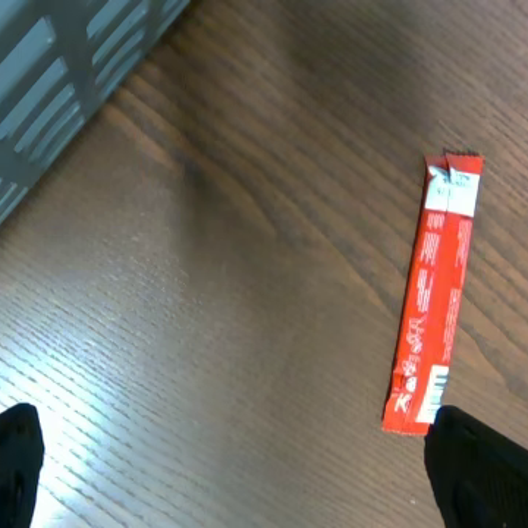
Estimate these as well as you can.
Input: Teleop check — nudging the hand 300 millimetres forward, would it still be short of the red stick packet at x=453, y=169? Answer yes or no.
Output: No.
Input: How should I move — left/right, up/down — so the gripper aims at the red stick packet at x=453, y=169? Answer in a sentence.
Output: In the plane at right angles to the fingers, the tool must move to align with the red stick packet at x=453, y=169 by 124 millimetres right and 4 millimetres up.
